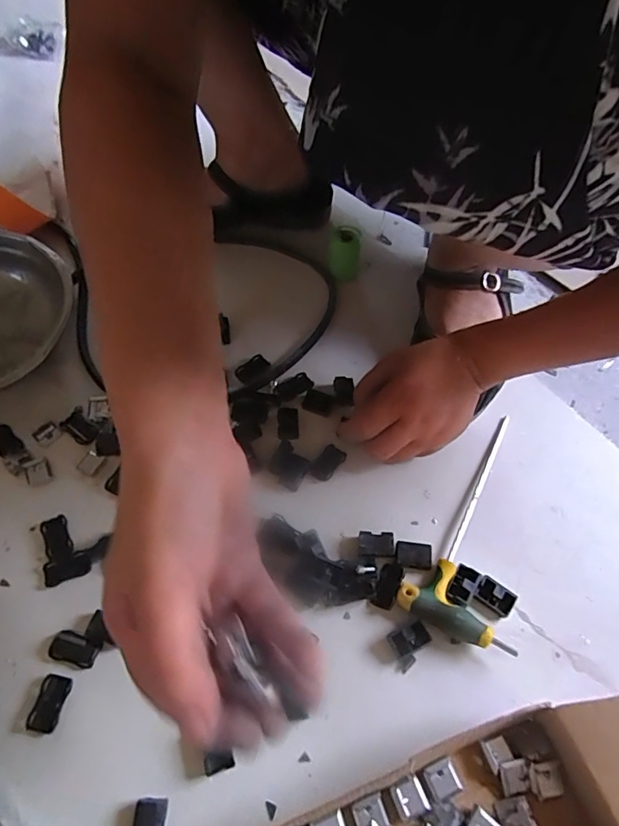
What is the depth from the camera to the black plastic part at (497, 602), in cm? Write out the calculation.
Edge pixels: (475, 589), (511, 613)
Real size parallel to the image plane ≈ 3.2 cm
Apparent size = √((511 - 475)² + (613 - 589)²) = 43 px
Focal length ≈ 500 px
Depth = focal length × real size / apparent size = 500 × 3.2 / 43 = 37.2 cm
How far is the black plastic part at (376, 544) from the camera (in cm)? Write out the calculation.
Edge pixels: (357, 544), (394, 544)
Real size parallel to the image plane ≈ 2.9 cm
Apparent size = 394 - 357 = 37 px
Depth = focal length × real size / apparent size = 500 × 2.9 / 37 = 39.2 cm
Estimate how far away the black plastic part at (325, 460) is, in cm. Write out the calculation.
Edge pixels: (339, 448), (314, 479)
Real size parallel to the image plane ≈ 3.4 cm
Apparent size = √((339 - 314)² + (479 - 448)²) = 40 px
Depth = focal length × real size / apparent size = 500 × 3.4 / 40 = 42.5 cm
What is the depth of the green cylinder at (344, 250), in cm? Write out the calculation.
Edge pixels: (346, 226), (342, 282)
Real size parallel to the image plane ≈ 6.2 cm
Apparent size = √((346 - 342)² + (282 - 226)²) = 56 px
Depth = focal length × real size / apparent size = 500 × 6.2 / 56 = 55.4 cm
